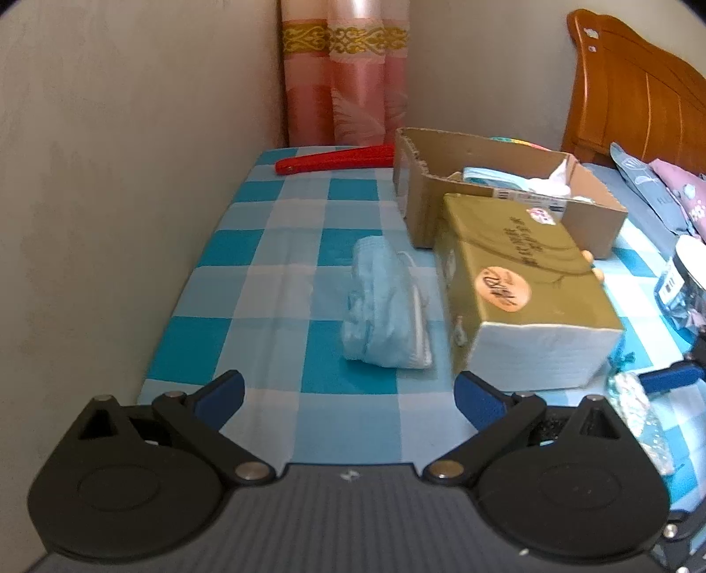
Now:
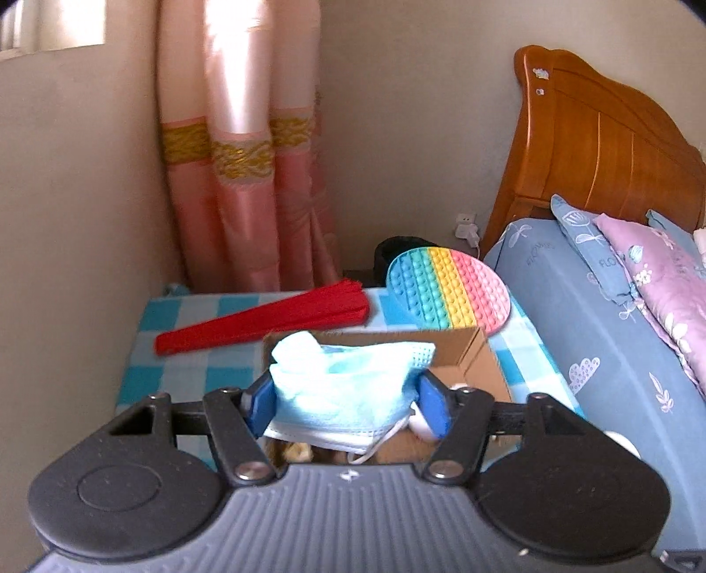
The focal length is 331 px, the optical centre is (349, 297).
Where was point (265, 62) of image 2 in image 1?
out of view
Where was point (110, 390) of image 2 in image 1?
[228, 187]
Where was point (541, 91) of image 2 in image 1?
[593, 49]
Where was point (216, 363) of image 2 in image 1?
[339, 177]
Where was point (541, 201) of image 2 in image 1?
[601, 147]
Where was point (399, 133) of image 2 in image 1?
[471, 80]
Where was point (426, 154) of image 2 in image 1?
[495, 102]
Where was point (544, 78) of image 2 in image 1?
[595, 37]
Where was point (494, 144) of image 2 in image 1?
[556, 97]
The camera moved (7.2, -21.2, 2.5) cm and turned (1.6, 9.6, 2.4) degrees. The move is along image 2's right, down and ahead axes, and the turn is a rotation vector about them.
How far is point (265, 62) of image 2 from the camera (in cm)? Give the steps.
Same point in image 1: out of view, so can't triangulate
Estimated depth ≈ 30.5 cm
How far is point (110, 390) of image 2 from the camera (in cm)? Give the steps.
Same point in image 1: (228, 187)
Lens distortion: too large to triangulate
Estimated depth ≈ 28.8 cm
